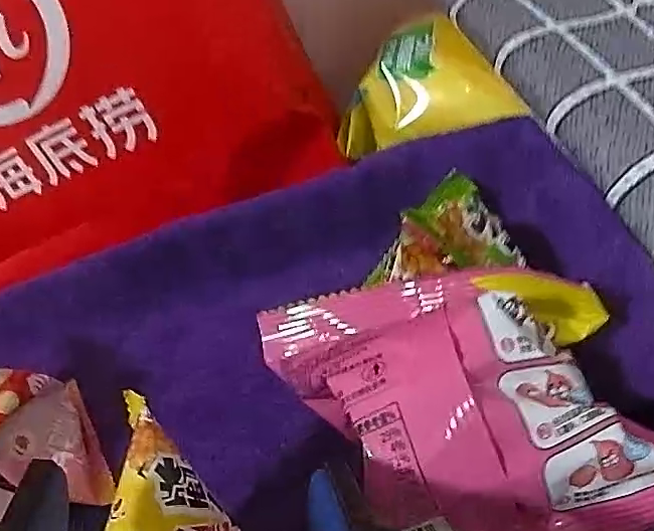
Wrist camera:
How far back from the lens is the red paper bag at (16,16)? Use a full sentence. From where the picture was taken, the red paper bag at (16,16) is about 20.9 centimetres away.
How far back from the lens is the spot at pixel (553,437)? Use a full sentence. From where the picture was taken, the spot at pixel (553,437) is about 11.9 centimetres away.
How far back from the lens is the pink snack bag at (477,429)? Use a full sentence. From where the picture was taken, the pink snack bag at (477,429) is about 12.1 centimetres away.
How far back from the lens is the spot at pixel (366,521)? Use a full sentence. From where the picture was taken, the spot at pixel (366,521) is about 9.3 centimetres away.
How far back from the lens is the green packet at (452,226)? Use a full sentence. From where the picture was taken, the green packet at (452,226) is about 17.8 centimetres away.
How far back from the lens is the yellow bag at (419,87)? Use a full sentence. From where the picture was taken, the yellow bag at (419,87) is about 27.0 centimetres away.
